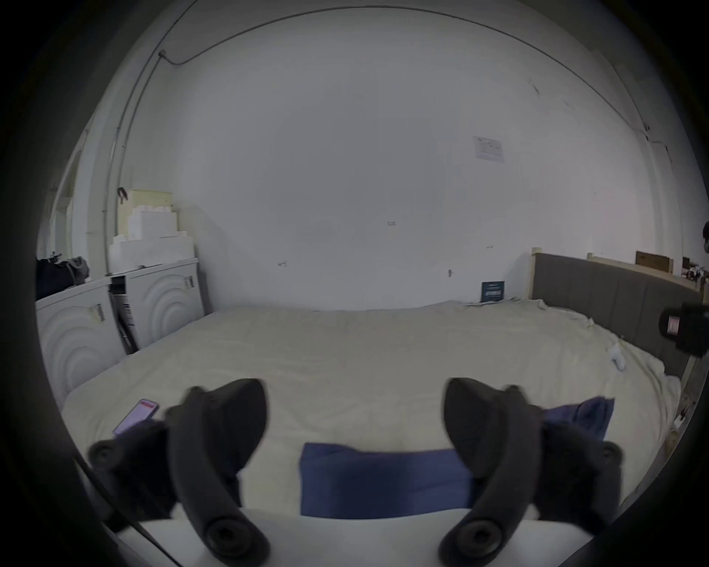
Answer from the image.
[request] What's the depth of point (211, 150) in this frame? Give it in centimetres. Number only.
[reply] 105.4
[request] Length of the straight line joining point (363, 172) and point (332, 328)? Give it in centimetres. Number only.
[reply] 84.0
[request] What distance separates point (182, 367) from the camera? Give it in centimetres. Number only.
[reply] 50.0
[request] Estimate the distance between the camera and point (332, 328). Give it in centimetres. Number only.
[reply] 86.4
[request] For this image, determine the depth of point (220, 290). Give it in centimetres. Number only.
[reply] 125.4
[request] Taking 300 cm as the threshold, is point (363, 172) beyond it from the camera? (yes/no)
[reply] No.
[request] Find the distance between point (259, 148) and the camera. Give it in centimetres. Number only.
[reply] 104.6
[request] I need the actual distance from point (182, 367) to point (211, 150), not the on-screen one. Give it in centimetres. Number only.
[reply] 142.3
